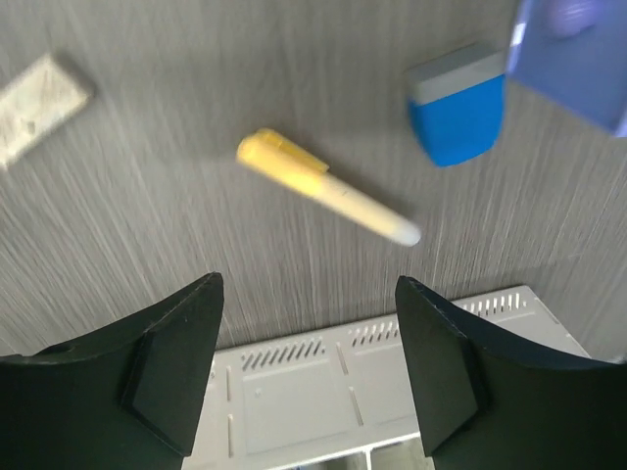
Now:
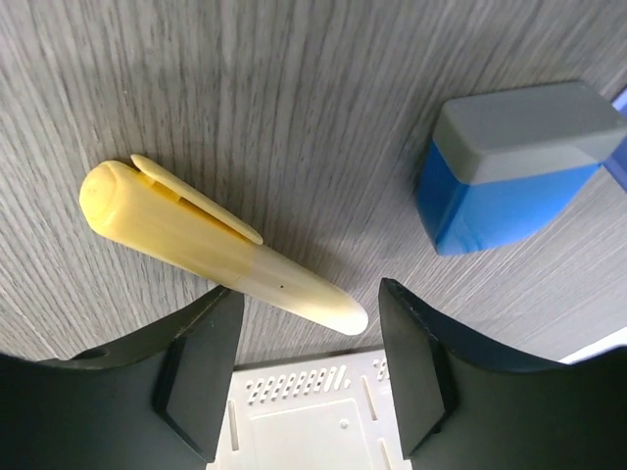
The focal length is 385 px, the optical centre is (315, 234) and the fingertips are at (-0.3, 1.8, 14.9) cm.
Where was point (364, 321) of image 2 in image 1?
[417, 236]
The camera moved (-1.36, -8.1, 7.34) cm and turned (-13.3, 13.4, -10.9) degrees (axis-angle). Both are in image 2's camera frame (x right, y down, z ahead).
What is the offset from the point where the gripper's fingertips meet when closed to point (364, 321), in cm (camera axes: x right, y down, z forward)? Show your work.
Match in image 1: (417, 236)
Lens distortion: small
Without the rotation = (417, 236) rotated by (13.3, -13.4, 10.9) degrees = (332, 157)
Parallax in y = 157 - 321 = -164 px
Pixels from centre = 157 - 234 = -77 px
Depth = (focal length · move down - pixels from centre · move ahead) / parallax = (385 · (-8.1) - (-77) · 7.34) / (-164) = (-3118.5 - (-565.18)) / (-164) = -2553.32 / (-164) = 15.6 cm
Right of the camera = (x - centre x) · depth / focal length = (364 - 315) · 15.6 / 385 = 2.0 cm
Down from the camera = (y - centre y) · depth / focal length = (321 - 234) · 15.6 / 385 = 3.5 cm
From the fingertips = (right, down, depth) - fingertips = (2.0, 3.5, 15.6) - (-0.3, 1.8, 14.9) = (2.3, 1.7, 0.7) cm
Is that point where the fingertips would close? maybe
